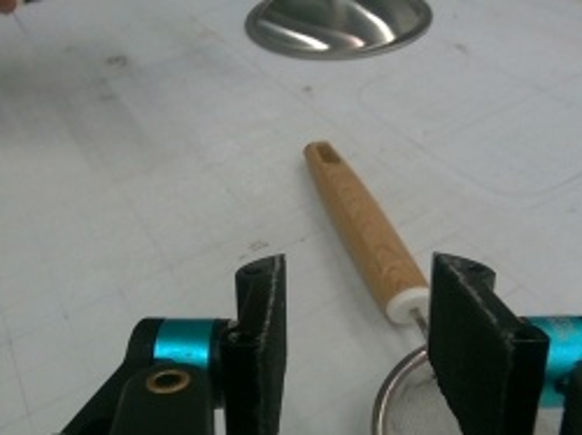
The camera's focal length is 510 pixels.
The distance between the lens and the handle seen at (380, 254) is 199 mm.
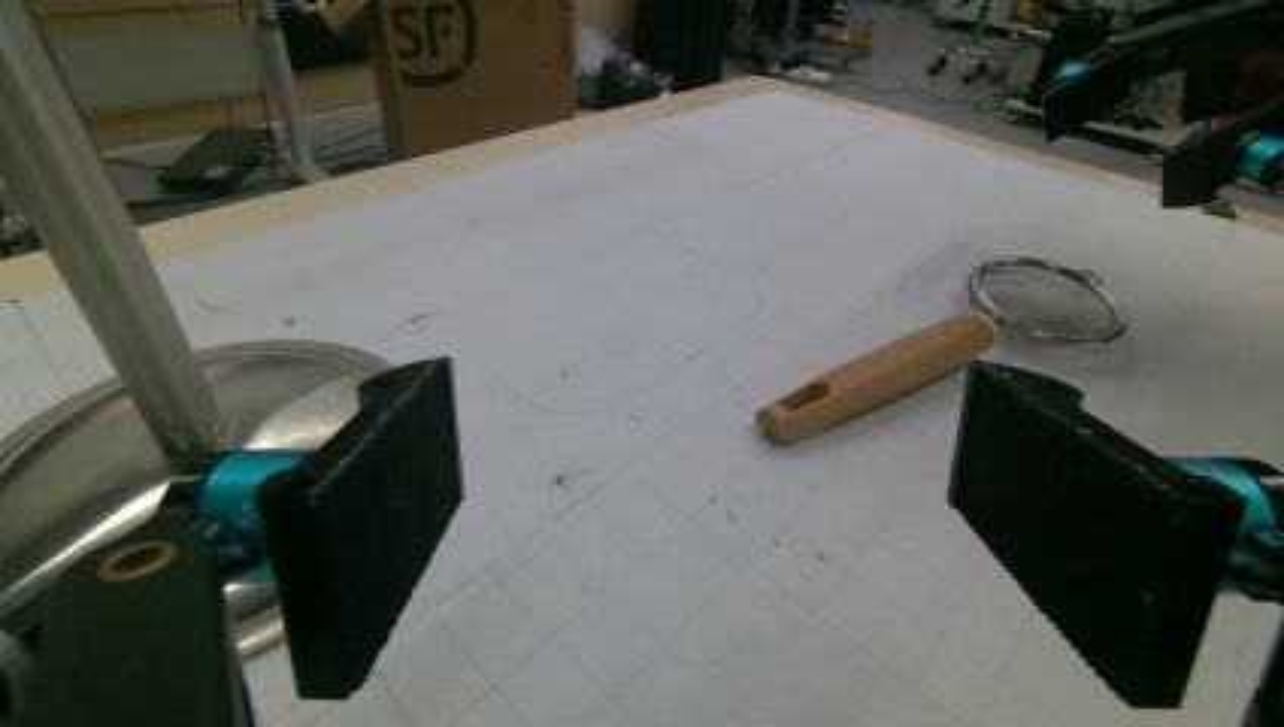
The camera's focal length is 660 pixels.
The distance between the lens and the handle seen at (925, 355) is 272 mm.
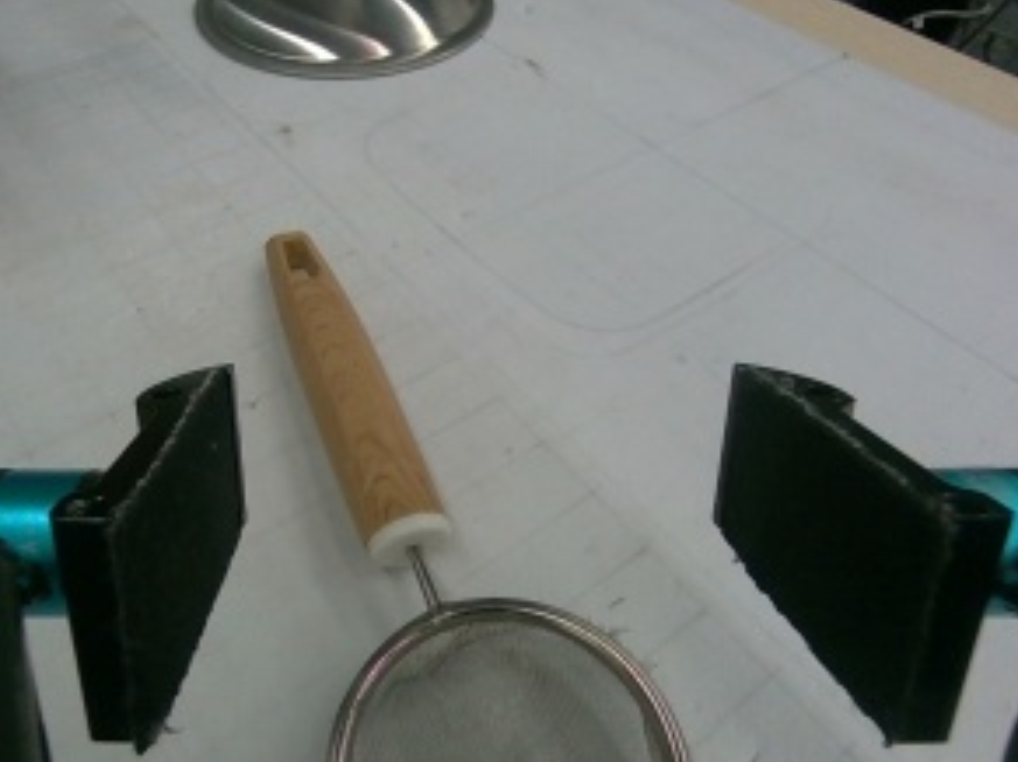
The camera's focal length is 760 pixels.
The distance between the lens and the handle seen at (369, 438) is 186 mm.
